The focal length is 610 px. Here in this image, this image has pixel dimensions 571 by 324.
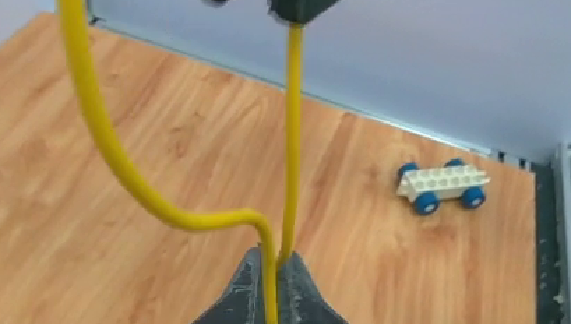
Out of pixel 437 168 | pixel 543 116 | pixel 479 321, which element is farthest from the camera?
pixel 543 116

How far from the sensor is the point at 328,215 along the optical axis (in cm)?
66.8

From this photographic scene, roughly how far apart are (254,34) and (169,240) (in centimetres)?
38.7

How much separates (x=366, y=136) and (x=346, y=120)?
35mm

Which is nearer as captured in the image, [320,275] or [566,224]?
[320,275]

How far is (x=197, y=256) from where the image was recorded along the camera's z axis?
1.959 ft

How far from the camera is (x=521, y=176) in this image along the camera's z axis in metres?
0.782

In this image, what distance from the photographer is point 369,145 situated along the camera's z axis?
76.8 centimetres

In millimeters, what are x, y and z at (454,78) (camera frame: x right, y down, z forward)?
(230, -113, 834)

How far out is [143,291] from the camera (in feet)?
1.827

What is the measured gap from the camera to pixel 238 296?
10.8cm

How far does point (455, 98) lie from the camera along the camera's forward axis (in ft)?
2.795

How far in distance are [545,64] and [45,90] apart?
62.8cm

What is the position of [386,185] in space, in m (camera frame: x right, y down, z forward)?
(0.119, 0.028, 0.721)

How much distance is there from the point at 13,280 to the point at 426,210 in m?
0.438

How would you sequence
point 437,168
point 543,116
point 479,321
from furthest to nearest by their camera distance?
1. point 543,116
2. point 437,168
3. point 479,321

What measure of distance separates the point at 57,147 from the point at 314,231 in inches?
11.74

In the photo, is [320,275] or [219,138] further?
[219,138]

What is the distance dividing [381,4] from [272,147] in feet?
0.786

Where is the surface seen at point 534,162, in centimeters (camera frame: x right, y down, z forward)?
(36.1, 0.2, 88.0)

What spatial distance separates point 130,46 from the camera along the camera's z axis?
82.4 centimetres

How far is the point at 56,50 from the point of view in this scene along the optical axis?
0.786m

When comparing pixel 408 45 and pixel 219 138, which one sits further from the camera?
pixel 408 45
